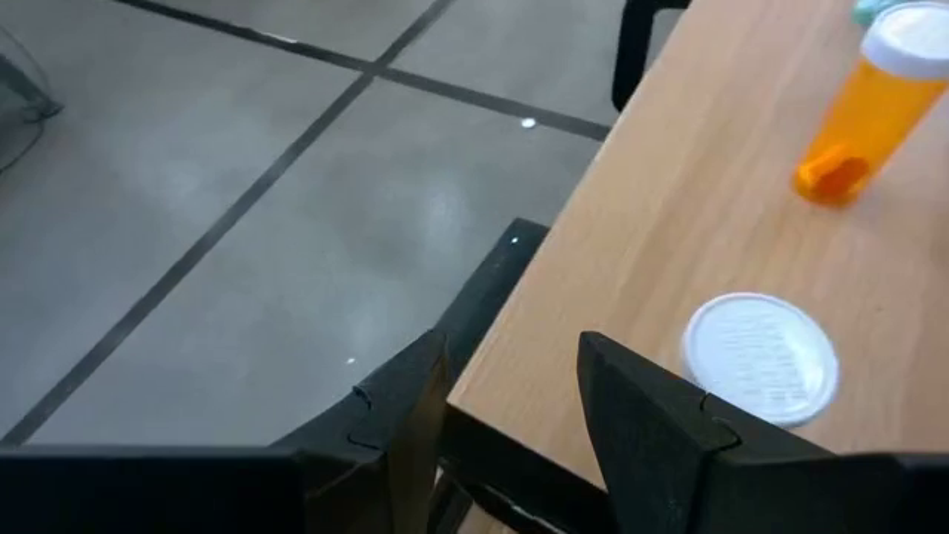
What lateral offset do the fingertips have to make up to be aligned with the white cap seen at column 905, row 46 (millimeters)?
right 103
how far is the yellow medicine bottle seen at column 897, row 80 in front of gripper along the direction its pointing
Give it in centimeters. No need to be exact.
5
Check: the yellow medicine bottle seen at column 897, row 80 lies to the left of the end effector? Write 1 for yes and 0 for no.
0
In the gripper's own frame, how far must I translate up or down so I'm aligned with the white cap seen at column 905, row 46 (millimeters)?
up 68
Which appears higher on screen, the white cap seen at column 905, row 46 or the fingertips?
the white cap seen at column 905, row 46
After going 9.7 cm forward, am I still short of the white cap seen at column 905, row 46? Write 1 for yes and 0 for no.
0
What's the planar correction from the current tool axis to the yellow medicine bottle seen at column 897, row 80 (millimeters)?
right 106 / up 60
